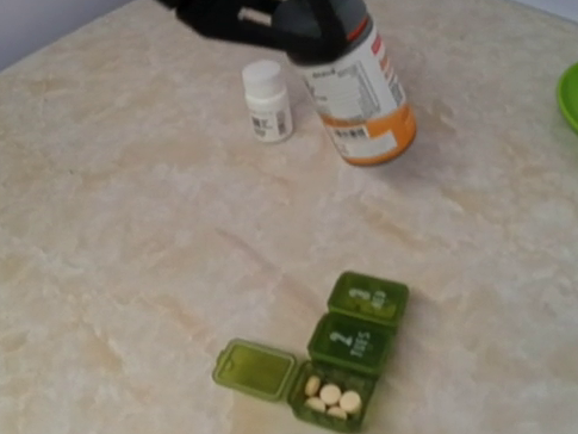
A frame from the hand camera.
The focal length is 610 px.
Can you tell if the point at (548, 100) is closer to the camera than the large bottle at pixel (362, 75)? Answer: no
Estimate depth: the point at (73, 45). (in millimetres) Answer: 669 mm
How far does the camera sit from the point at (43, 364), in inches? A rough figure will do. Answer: 14 in
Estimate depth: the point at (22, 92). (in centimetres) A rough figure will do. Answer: 61 cm
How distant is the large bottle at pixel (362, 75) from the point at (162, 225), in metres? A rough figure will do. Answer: 0.19 m
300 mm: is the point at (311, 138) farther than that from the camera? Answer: yes
